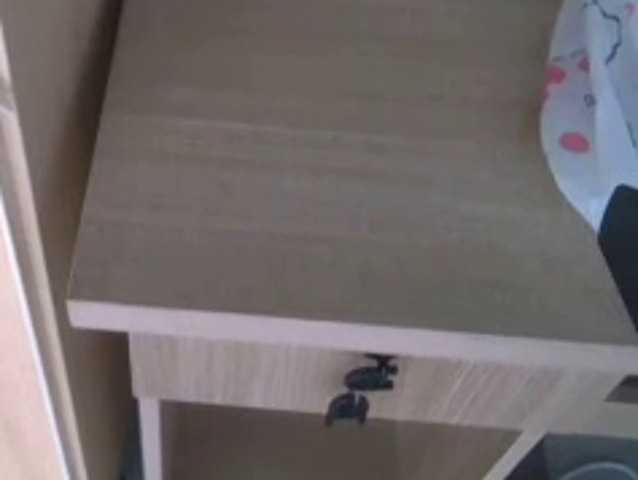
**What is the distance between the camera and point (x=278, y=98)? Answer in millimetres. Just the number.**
553

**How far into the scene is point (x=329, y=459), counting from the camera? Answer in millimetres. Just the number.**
1046

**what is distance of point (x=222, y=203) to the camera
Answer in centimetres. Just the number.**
49.9

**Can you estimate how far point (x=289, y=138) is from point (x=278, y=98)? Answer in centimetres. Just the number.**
3.3

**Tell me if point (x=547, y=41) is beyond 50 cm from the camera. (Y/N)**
Y

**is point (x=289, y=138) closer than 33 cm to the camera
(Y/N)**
N

